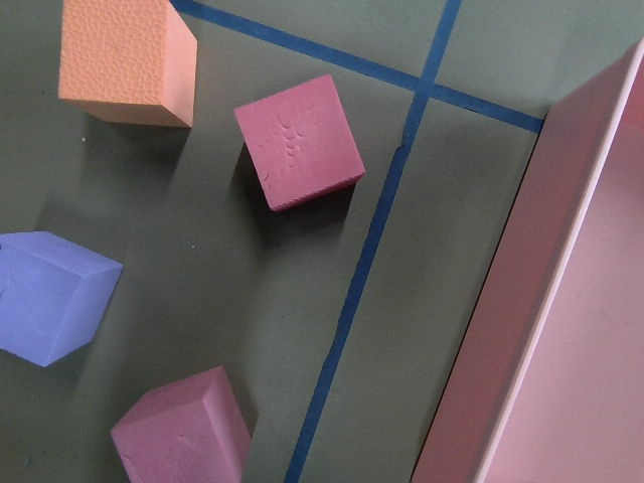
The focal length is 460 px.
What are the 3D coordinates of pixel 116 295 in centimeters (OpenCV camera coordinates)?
(-14.5, 3.9, 32.7)

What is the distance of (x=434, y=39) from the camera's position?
0.321m

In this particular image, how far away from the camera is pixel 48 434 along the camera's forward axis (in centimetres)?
33.2

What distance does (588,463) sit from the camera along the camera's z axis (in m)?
0.334

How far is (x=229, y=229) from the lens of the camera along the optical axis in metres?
0.326

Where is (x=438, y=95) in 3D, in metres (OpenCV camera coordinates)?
(0.081, -0.101, 0.323)

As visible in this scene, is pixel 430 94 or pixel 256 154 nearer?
pixel 256 154

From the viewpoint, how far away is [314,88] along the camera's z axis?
0.265 meters

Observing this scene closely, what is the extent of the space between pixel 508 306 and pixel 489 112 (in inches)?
5.44

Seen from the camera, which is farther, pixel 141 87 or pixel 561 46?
pixel 561 46

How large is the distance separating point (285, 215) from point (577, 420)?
0.255m

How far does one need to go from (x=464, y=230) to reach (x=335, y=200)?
0.307 ft

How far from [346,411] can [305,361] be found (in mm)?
47

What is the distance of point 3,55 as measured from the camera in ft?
1.045

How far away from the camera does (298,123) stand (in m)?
0.266

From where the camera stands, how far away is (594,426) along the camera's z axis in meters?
0.332

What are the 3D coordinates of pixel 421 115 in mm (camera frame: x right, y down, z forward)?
(69, -87, 323)

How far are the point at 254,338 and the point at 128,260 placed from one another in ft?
0.342

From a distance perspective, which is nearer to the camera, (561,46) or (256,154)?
(256,154)

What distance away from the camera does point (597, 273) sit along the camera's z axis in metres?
0.327

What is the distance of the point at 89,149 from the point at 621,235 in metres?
0.377
